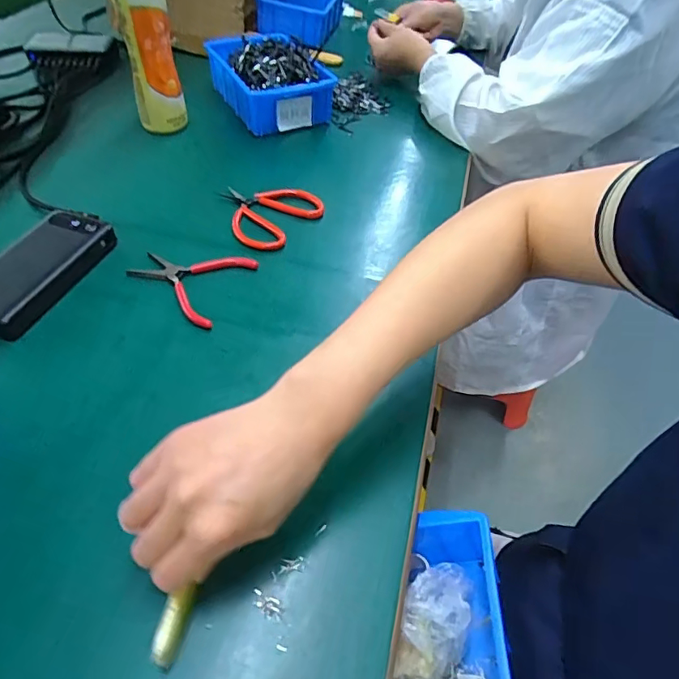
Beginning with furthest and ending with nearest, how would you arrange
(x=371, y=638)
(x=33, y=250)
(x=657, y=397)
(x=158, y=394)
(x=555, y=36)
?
1. (x=657, y=397)
2. (x=555, y=36)
3. (x=33, y=250)
4. (x=158, y=394)
5. (x=371, y=638)

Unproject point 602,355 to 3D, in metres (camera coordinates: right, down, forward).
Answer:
(0.654, 0.039, 1.243)

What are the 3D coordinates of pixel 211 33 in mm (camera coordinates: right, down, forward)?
(-231, -551, 900)

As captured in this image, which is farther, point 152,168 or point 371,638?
point 152,168

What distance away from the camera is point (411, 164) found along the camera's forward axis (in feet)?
2.261

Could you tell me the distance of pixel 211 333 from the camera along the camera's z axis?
45.8 centimetres

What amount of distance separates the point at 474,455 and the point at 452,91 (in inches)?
34.50

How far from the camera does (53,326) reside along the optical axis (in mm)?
460

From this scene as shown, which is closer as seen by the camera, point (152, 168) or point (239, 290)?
point (239, 290)

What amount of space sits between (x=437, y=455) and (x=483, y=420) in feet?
0.521

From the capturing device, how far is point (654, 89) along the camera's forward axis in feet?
2.096

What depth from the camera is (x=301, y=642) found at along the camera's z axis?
30.2 centimetres

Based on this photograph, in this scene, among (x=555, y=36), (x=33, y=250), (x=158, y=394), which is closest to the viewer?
(x=158, y=394)

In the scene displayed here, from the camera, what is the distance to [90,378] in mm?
418

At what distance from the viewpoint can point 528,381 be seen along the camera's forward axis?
1096mm

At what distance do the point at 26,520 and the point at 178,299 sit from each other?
219mm

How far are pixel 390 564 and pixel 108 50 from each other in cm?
91.2

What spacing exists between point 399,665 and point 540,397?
1.069 meters

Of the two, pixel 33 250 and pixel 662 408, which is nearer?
pixel 33 250

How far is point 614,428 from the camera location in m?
1.248

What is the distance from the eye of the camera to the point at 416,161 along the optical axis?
0.699 meters

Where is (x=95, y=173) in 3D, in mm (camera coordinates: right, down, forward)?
(-303, -205, 619)

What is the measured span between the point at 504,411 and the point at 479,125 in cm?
81.7
